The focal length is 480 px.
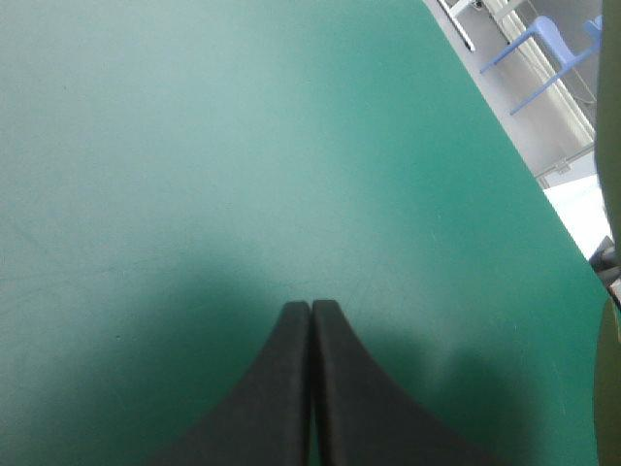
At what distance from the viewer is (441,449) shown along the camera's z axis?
62mm
